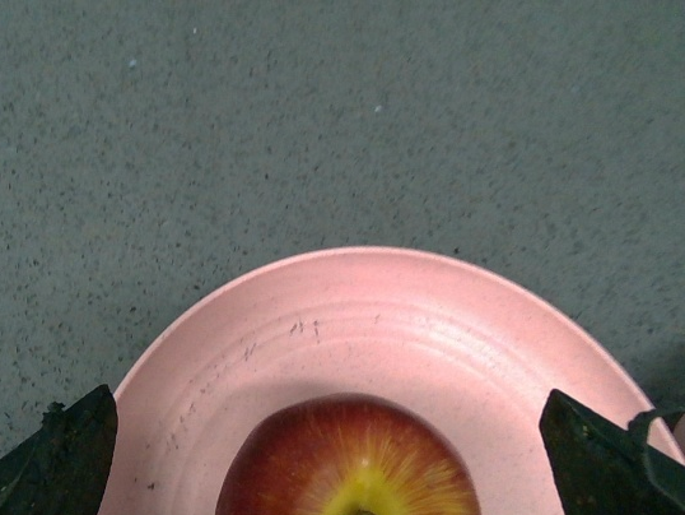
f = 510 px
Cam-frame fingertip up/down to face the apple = Down.
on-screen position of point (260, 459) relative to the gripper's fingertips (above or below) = Below.
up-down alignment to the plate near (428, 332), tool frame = Down: 4.8 cm.
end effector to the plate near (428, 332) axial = 10.5 cm.
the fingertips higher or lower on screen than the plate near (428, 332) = Lower.
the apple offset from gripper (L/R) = Right: 0.7 cm.
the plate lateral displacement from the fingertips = Right: 5.5 cm.
